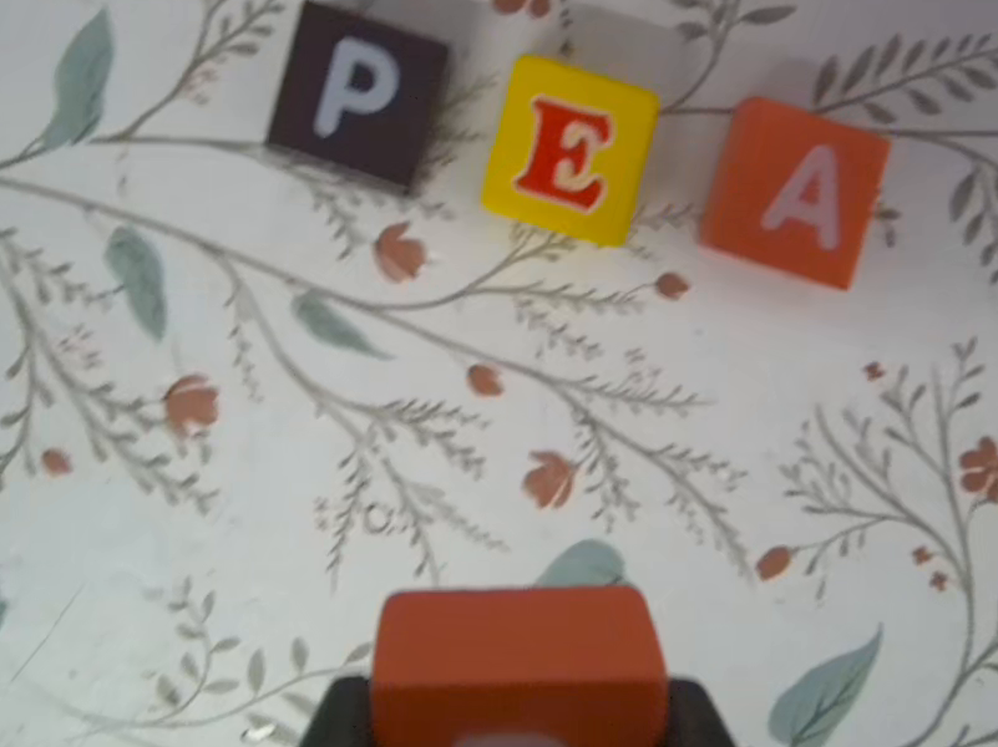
**Question:** Moving from the block seen at (516,680) to the cube seen at (798,176), does the horizontal pixel coordinate increase?
**Answer:** yes

**Question:** To slide the block seen at (516,680) until it touches the cube seen at (798,176), which way, right or left, must the block seen at (516,680) be pushed as seen in the image?
**Answer:** right

**Question:** If an editor dragged the two together until they overlapped, respecting occlusion by depth, which of the cube seen at (798,176) or the block seen at (516,680) would stay fully visible?
**Answer:** the block

